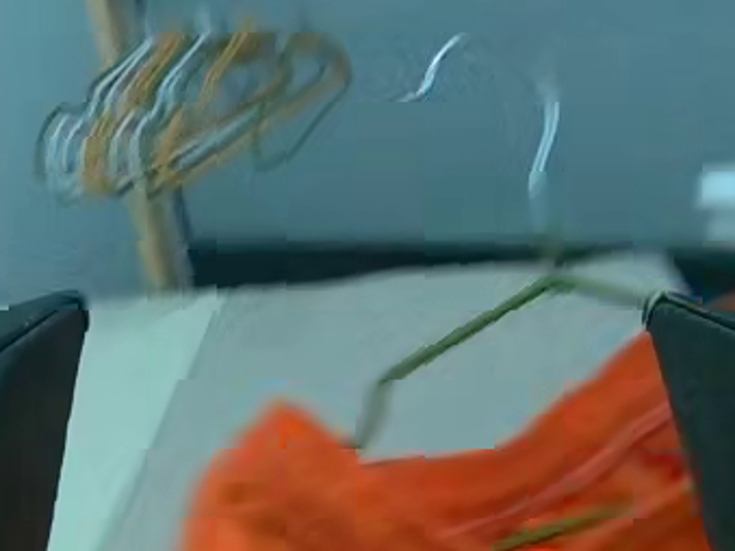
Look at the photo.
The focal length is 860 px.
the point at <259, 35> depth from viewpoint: 0.749 metres
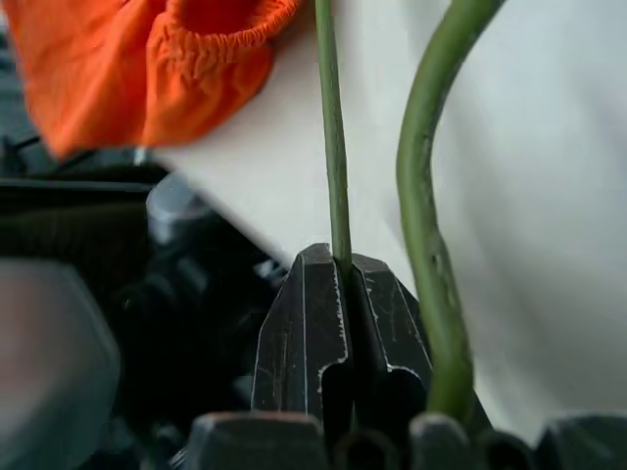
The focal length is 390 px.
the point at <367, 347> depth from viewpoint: 0.064 metres
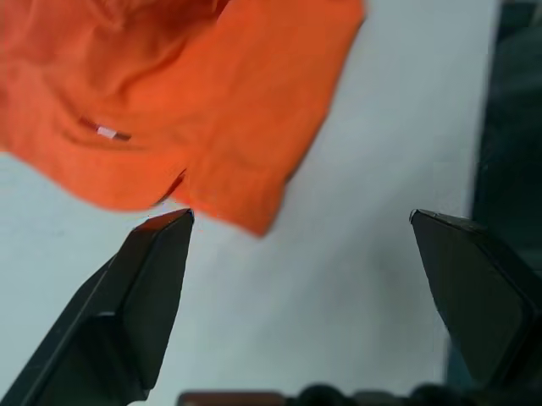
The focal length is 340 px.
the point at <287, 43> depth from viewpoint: 0.176 metres
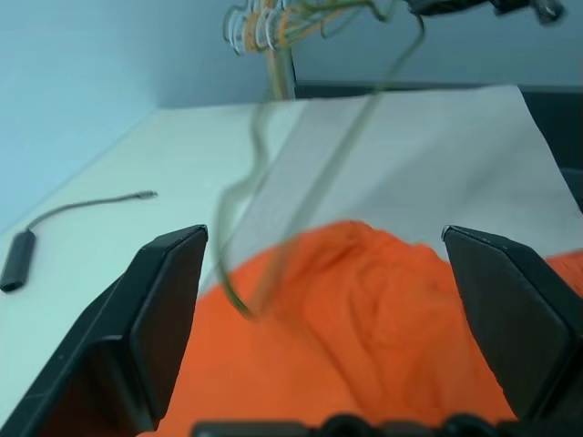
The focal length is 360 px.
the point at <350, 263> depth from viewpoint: 0.328 metres
